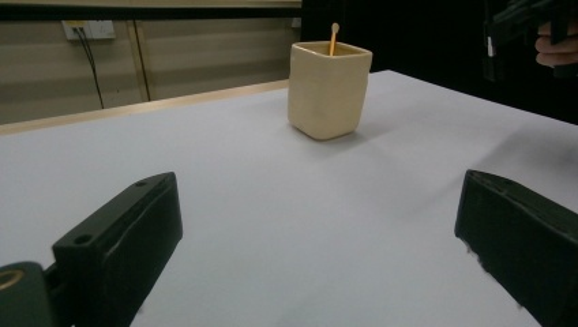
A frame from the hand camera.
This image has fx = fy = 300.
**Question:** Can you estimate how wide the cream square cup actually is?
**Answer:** Approx. 96 millimeters

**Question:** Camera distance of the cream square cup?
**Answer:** Approx. 345 millimeters

